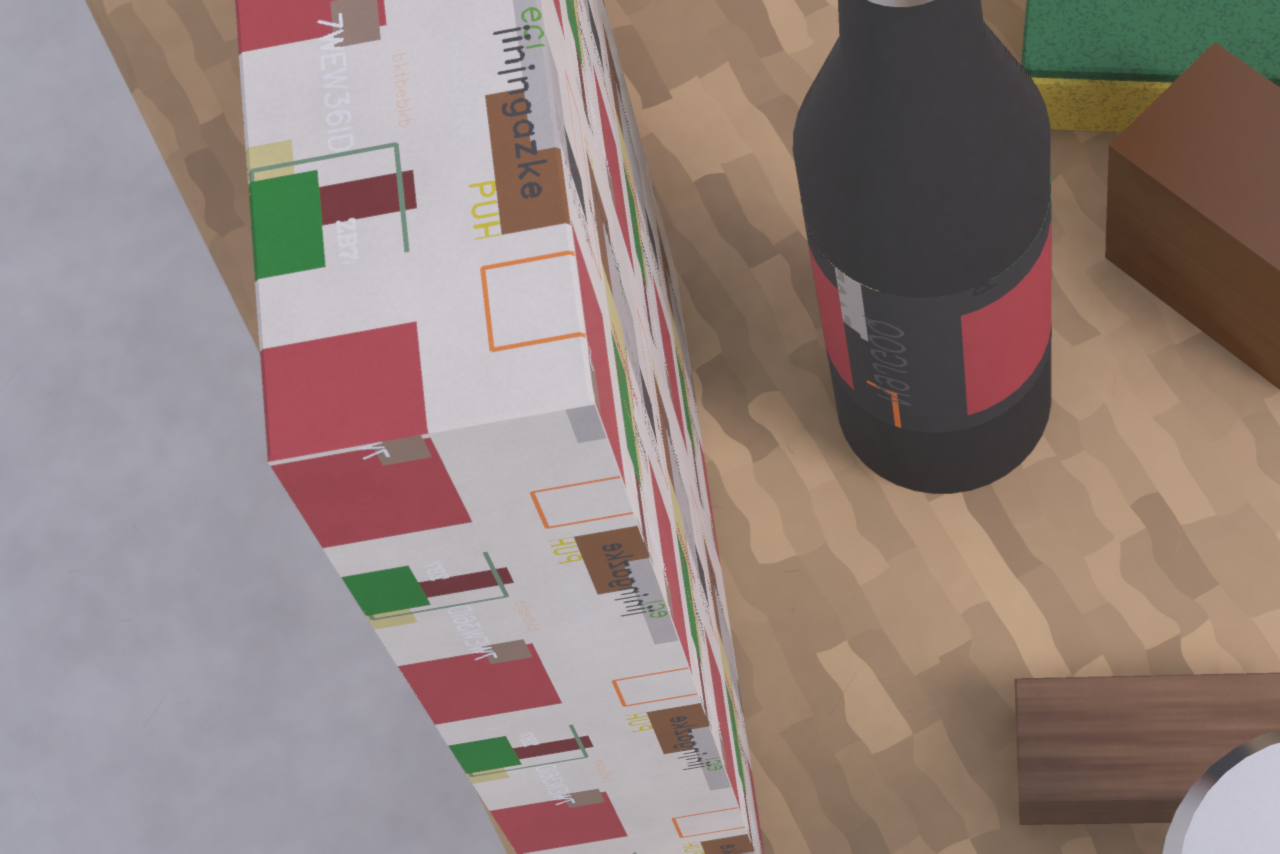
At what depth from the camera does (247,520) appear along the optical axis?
4.800 ft

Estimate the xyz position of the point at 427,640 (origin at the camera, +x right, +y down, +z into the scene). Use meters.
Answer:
(-0.040, 0.040, 0.507)

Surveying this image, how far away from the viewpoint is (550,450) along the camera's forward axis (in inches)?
17.35

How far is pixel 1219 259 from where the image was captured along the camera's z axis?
704mm

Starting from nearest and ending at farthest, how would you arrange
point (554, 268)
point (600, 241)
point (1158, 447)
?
point (554, 268) < point (600, 241) < point (1158, 447)

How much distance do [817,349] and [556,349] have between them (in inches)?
13.15

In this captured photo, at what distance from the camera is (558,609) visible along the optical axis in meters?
0.50

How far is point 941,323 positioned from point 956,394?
0.131ft

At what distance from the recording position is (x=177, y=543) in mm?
1463

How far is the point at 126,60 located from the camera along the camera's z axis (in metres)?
0.84

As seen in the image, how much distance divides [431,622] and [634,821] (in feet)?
0.45

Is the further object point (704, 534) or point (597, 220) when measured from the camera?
point (704, 534)

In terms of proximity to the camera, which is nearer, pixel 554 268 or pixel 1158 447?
pixel 554 268

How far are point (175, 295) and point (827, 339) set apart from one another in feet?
2.94

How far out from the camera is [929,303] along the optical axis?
63.5 cm

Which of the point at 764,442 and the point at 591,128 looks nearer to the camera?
the point at 591,128

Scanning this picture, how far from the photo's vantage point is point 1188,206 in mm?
695

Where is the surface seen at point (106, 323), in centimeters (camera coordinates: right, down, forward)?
(-30.5, -5.9, 153.0)

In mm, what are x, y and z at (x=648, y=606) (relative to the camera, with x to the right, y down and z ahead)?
(2, 34, 505)

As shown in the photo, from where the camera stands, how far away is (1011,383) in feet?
2.26

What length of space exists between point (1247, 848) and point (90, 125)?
114.8 centimetres

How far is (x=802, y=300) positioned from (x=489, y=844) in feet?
2.16

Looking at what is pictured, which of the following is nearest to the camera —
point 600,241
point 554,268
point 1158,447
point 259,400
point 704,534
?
point 554,268
